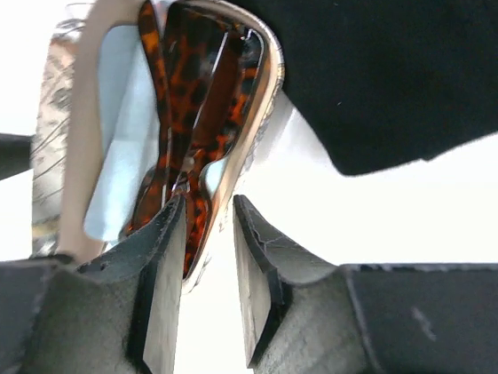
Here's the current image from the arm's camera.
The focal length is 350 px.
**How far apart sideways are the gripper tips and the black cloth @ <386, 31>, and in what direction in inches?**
right: 2.3

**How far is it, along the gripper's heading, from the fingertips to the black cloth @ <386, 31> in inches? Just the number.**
0.8

